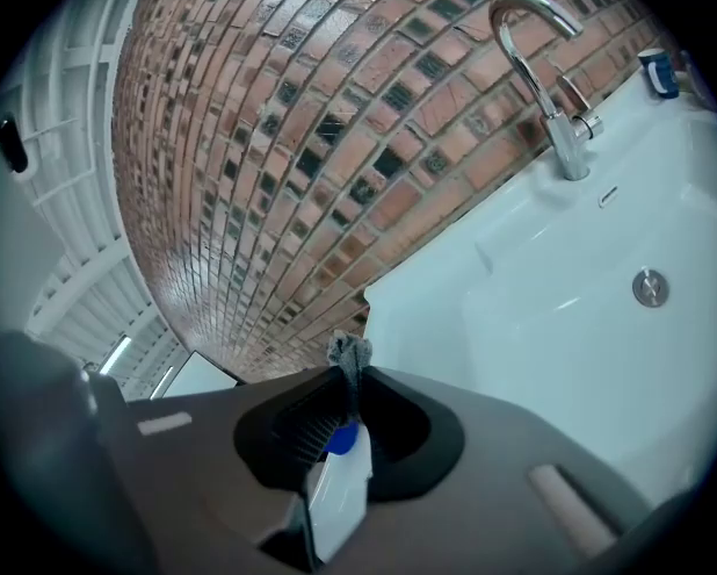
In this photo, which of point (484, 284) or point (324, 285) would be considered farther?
point (324, 285)

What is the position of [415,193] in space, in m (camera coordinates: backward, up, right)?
(-0.290, 0.172, 0.107)

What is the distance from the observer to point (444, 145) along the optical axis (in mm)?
225

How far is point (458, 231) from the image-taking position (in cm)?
29.8

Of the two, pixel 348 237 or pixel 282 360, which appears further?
pixel 282 360

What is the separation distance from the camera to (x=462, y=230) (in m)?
0.293

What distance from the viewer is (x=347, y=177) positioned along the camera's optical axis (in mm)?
298

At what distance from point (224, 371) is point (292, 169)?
342.3 centimetres

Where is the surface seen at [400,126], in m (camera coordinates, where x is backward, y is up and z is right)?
(-0.221, 0.264, 0.071)

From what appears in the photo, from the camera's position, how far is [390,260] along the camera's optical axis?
39.9 cm

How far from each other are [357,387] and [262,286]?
0.593 metres

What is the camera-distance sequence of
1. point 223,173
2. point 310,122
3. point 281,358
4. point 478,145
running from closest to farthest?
1. point 478,145
2. point 310,122
3. point 223,173
4. point 281,358

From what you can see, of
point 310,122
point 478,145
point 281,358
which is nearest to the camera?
point 478,145

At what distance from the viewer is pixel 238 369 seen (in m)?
1.948

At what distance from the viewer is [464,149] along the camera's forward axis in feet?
0.718

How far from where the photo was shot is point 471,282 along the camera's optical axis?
0.262m

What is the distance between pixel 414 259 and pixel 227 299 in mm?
838

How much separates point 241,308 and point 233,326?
0.323m

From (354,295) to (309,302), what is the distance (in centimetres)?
17.2

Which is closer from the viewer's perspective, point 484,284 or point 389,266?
point 484,284

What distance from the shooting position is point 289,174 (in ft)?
1.032

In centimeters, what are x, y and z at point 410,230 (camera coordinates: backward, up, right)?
(-34.0, 11.6, 10.6)

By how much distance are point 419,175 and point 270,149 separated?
0.305 m
